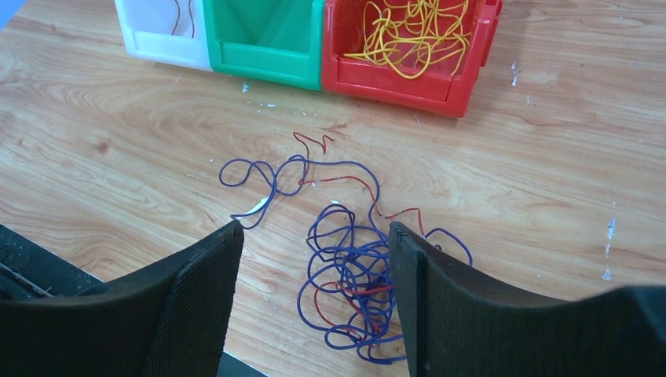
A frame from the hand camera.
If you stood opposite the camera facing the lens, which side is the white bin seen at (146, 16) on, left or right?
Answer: right
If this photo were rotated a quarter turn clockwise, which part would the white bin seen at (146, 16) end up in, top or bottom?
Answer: top
